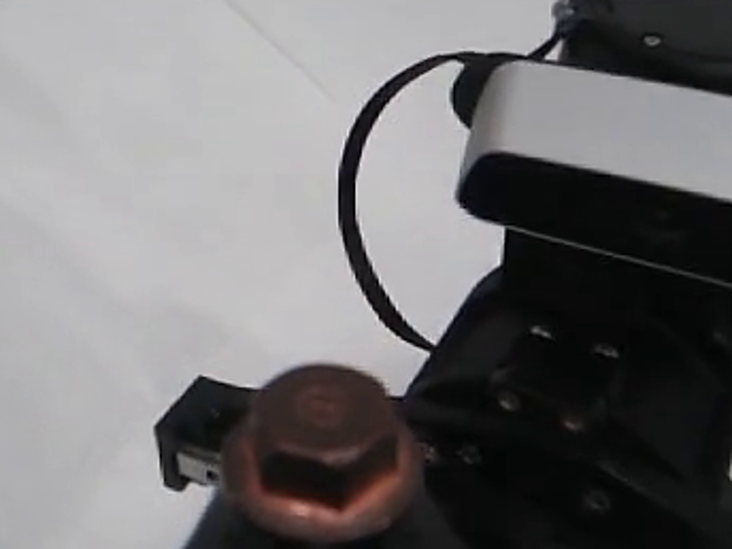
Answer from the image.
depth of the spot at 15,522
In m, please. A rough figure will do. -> 0.39 m
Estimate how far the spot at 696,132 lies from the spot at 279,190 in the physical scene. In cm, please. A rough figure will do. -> 50 cm
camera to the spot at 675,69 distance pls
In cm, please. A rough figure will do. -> 22 cm
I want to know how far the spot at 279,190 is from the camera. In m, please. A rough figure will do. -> 0.67 m
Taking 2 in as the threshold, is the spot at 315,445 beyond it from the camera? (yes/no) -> yes
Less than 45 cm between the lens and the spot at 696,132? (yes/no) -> yes
